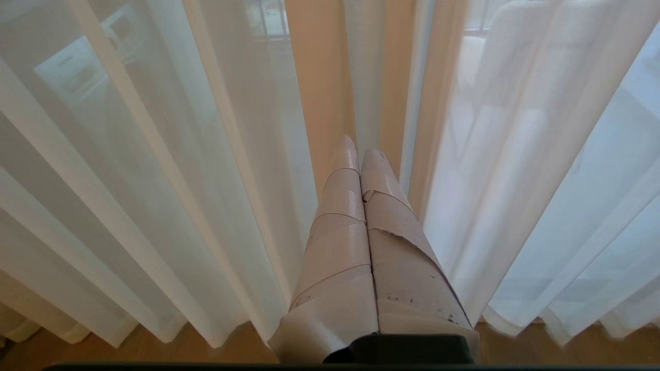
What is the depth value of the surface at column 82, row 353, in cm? 115.5 centimetres from the camera.
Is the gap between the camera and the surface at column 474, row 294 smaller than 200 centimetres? Yes
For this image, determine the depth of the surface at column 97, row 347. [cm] Estimated at 116.8 centimetres.
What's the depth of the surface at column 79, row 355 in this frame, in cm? Estimated at 115.0 centimetres.
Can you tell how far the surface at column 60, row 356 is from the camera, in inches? Somewhere near 45.3 inches.
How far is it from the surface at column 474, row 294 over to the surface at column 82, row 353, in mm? I get 1298 millimetres.
